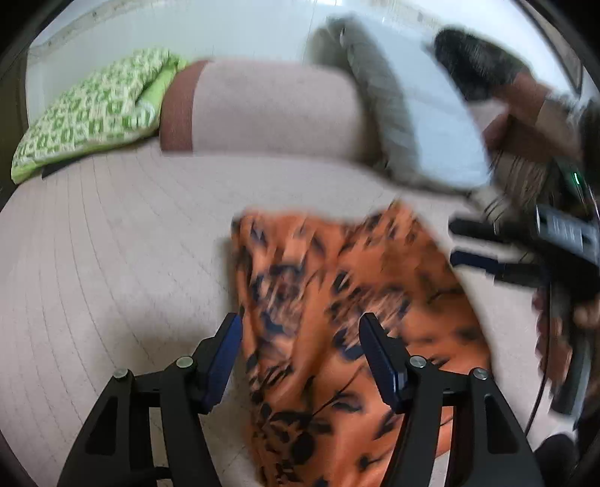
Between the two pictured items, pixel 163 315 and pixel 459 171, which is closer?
pixel 163 315

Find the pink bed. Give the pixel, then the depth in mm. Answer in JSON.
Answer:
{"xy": [112, 262], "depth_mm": 202}

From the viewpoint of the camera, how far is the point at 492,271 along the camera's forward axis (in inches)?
6.99

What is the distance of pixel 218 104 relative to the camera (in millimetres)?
369

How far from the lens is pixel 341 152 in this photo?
47.0 cm

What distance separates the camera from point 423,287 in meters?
0.211

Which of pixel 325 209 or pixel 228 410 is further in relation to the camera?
pixel 325 209

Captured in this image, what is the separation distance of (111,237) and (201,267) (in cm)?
14.5

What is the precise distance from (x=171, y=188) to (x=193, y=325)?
0.237m

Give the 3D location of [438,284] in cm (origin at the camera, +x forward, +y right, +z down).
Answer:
(21.8, 14.9, 3.1)

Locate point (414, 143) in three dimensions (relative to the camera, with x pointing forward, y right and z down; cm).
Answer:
(38.3, 22.8, -22.3)

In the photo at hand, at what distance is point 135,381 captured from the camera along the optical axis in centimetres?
6.0

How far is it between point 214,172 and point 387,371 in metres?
0.394

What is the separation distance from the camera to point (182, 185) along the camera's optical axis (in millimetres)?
325

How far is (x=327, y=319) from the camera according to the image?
0.171 metres

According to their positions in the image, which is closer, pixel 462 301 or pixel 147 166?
pixel 462 301

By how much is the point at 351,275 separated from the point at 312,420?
0.423 ft

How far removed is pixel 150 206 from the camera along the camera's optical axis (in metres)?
0.277
